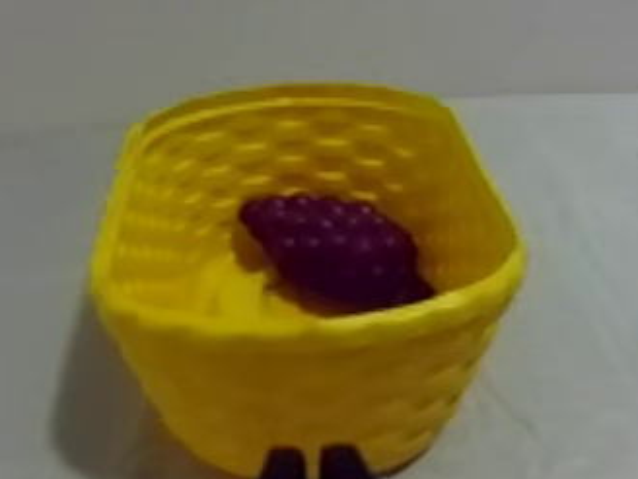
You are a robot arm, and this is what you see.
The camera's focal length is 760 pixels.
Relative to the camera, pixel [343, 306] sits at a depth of 44 cm.
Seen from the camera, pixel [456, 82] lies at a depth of 69 cm.
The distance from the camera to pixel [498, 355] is 40 cm.
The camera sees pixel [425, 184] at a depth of 45 cm.
